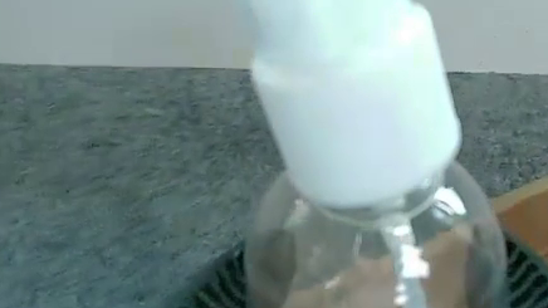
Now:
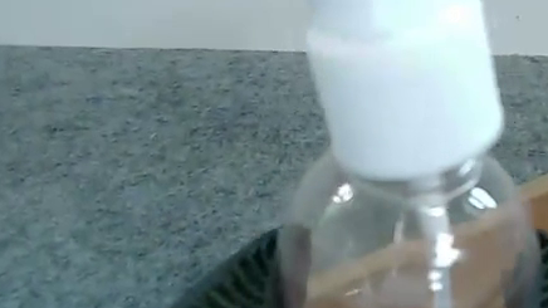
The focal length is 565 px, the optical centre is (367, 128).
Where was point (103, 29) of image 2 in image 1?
[125, 51]
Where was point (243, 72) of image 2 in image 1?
[250, 91]
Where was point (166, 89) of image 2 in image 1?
[185, 108]
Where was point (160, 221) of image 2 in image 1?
[187, 227]
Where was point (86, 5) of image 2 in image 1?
[110, 31]
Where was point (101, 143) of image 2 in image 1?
[130, 158]
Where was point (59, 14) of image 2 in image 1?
[86, 38]
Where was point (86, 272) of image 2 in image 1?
[128, 271]
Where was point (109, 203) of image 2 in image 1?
[143, 211]
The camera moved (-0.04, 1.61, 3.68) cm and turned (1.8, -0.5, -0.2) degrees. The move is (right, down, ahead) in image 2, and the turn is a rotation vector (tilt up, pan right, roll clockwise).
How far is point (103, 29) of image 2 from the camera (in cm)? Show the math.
Match in image 1: (125, 51)
Lens distortion: small
With the camera's turn undone = (125, 51) rotated by (-1.8, 0.5, 0.2) degrees = (132, 68)
Shift in y = 68 - 29 = 39 px
Pixels from centre = 68 - 128 = -60 px
Depth = (focal length * move down - pixels from centre * move ahead) / shift = (565 * 1.61 - (-60) * 3.68) / 39 = (909.65 - (-220.8)) / 39 = 1130.45 / 39 = 29.0 cm
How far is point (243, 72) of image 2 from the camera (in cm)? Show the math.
Match in image 1: (250, 91)
Lens distortion: small
With the camera's turn undone = (250, 91) rotated by (-1.8, 0.5, 0.2) degrees = (255, 108)
Shift in y = 108 - 72 = 36 px
Pixels from centre = 108 - 128 = -20 px
Depth = (focal length * move down - pixels from centre * move ahead) / shift = (565 * 1.61 - (-20) * 3.68) / 36 = (909.65 - (-73.6)) / 36 = 983.25 / 36 = 27.3 cm
